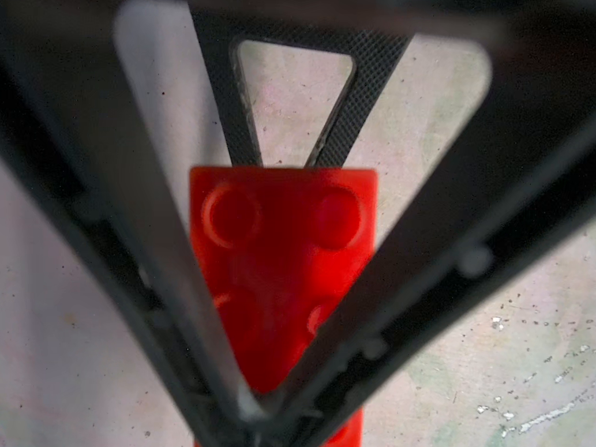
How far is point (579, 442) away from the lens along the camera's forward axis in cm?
21.4

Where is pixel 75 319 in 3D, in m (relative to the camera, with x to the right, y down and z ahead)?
(-0.117, 0.048, 0.191)

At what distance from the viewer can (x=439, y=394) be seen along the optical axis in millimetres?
206

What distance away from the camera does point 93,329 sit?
0.192 metres

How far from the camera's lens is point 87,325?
192 mm

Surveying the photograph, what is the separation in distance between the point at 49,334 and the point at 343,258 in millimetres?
191

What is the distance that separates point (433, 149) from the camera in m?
0.204

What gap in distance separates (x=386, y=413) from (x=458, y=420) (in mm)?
41

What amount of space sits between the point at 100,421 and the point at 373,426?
0.495 feet

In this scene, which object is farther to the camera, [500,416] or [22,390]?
[500,416]

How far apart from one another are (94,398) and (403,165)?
19.8 cm

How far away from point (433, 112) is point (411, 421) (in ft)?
0.495

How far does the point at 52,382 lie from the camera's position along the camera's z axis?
0.191 meters

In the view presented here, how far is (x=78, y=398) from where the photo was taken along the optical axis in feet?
0.628

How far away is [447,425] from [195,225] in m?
0.202

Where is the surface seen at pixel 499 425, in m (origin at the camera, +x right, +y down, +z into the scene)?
(0.112, 0.106, 0.210)

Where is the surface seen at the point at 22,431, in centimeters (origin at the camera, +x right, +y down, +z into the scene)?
(-15.2, 10.6, 18.9)

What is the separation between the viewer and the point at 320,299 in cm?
6.8

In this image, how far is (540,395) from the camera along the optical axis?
0.693 feet

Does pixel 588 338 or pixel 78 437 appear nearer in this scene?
pixel 78 437
